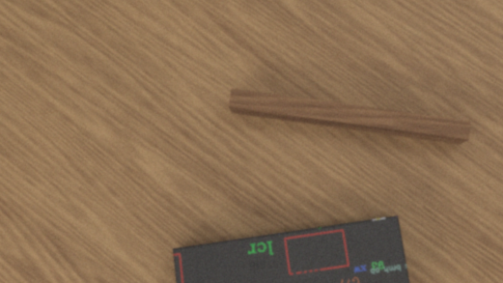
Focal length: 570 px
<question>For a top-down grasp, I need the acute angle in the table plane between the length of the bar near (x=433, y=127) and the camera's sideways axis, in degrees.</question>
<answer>9</answer>
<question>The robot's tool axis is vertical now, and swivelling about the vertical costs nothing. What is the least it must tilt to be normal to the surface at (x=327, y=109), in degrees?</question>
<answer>0</answer>
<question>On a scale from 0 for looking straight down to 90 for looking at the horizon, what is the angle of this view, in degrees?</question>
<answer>10</answer>
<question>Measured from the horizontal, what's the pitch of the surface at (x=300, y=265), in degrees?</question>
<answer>0</answer>
